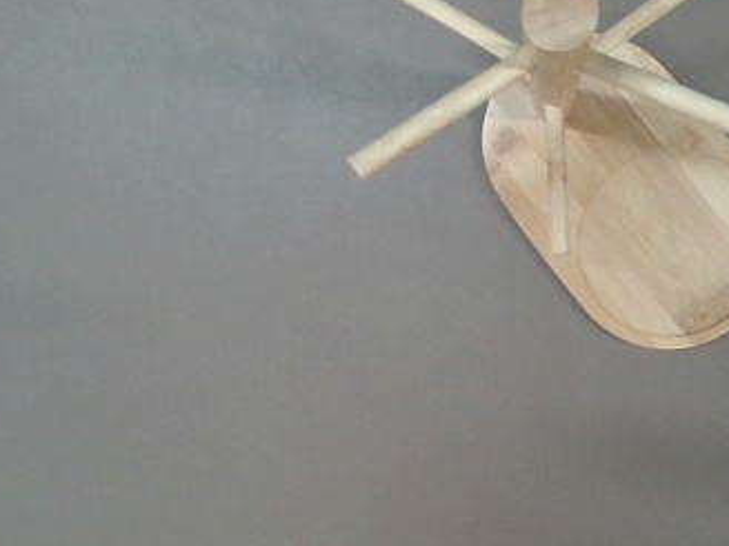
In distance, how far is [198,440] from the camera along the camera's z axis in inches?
24.52

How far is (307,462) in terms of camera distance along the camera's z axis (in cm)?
60.8

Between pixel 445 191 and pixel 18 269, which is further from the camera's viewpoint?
pixel 18 269

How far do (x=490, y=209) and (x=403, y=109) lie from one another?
86 millimetres

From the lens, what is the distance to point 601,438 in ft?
1.85

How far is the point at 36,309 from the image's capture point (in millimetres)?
637

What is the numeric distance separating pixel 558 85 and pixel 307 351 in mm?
303

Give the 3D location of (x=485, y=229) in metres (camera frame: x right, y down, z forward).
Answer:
(0.081, -0.028, 0.569)

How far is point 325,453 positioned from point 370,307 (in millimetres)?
109

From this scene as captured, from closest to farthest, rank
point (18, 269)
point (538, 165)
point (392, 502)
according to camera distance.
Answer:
1. point (538, 165)
2. point (392, 502)
3. point (18, 269)

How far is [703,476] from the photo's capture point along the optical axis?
55.3cm

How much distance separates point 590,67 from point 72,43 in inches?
15.97

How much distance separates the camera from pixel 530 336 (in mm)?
569

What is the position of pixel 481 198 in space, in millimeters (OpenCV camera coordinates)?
(78, -48, 568)

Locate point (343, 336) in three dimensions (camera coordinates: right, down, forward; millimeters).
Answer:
(-13, 44, 595)

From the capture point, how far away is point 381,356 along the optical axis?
0.59 m

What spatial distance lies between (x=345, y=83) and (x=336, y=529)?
1.009 ft

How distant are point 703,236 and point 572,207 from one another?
8.6cm

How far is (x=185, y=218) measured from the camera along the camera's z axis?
2.000 feet

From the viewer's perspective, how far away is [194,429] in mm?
623

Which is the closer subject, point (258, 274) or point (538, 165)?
point (538, 165)

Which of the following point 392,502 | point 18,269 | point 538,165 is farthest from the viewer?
point 18,269
